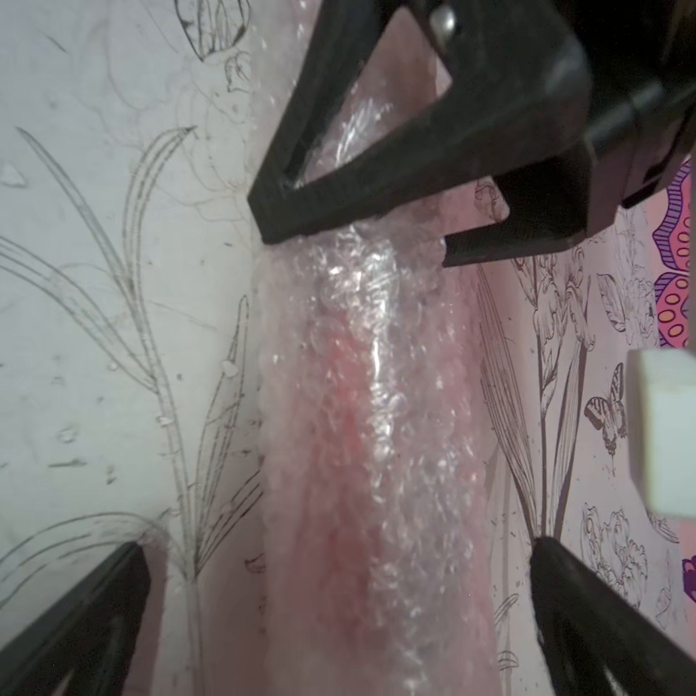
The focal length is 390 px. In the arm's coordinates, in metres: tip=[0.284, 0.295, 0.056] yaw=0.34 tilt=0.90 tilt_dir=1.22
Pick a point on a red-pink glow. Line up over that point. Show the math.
Red-pink glow: at (333, 481)
Going straight down, the gripper lands at: (332, 560)
Gap right in the image: about 0.001 m
Gap up in the image: about 0.018 m
Image right, in the arm's axes = (cos(yaw), sin(yaw)) = (cos(0.34), sin(0.34)) = (0.943, 0.333)
Image up, in the arm's axes = (-sin(yaw), cos(yaw)) = (-0.333, 0.943)
Move = gap right * image right + gap up * image up = 0.001 * (0.943, 0.333) + 0.018 * (-0.333, 0.943) = (-0.005, 0.017) m
Goal = tip + move = (0.284, 0.295) + (-0.005, 0.017) = (0.279, 0.312) m
Length of the move = sqrt((-0.005)^2 + 0.017^2) = 0.018 m
Lined up before moving (within 0.02 m)? 0.018 < 0.02, so yes
